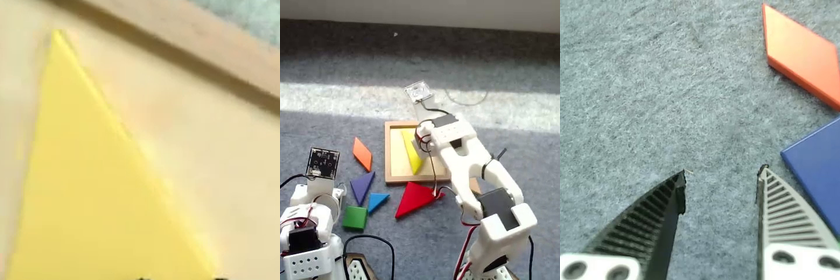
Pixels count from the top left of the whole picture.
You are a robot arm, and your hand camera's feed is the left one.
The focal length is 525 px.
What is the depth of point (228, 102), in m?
0.117
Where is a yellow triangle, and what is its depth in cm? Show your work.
Pixel: (91, 219)
Edges: (21, 209), (206, 246)
Span in pixels = sqrt((206 - 21)^2 + (246 - 209)^2) = 189 px
Real span ≈ 4.3 cm
Depth = focal length * real span / span in pixels = 525 * 4.3 / 189 = 11.9 cm
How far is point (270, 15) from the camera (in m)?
0.115
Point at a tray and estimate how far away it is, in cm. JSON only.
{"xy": [184, 28], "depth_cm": 10.9}
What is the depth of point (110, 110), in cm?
11.7
